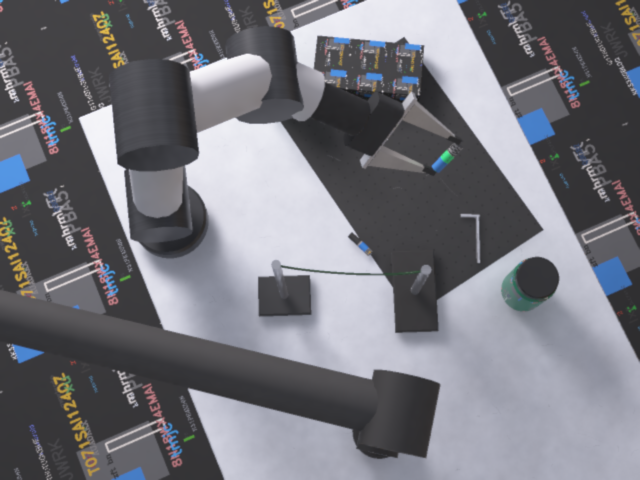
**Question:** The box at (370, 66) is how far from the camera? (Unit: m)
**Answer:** The box at (370, 66) has a depth from the camera of 1.53 m.

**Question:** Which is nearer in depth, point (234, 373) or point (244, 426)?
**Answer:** Looking at point (234, 373) and point (244, 426), what sits nearer the lens is point (234, 373).

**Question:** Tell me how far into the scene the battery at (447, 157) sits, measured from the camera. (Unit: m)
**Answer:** Seen from the camera, the battery at (447, 157) lies at a depth of 1.37 m.

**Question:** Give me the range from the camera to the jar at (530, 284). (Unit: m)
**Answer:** The image puts the jar at (530, 284) at a depth of 1.38 m.

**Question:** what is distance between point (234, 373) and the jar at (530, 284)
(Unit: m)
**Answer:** The jar at (530, 284) lies at a distance from point (234, 373) of about 0.65 m.

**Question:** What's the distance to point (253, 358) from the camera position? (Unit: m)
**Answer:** The distance from the camera to point (253, 358) is 0.85 m.

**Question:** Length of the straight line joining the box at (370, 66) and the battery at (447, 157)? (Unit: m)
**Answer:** The estimated distance from the battery at (447, 157) to the box at (370, 66) is 0.25 m.

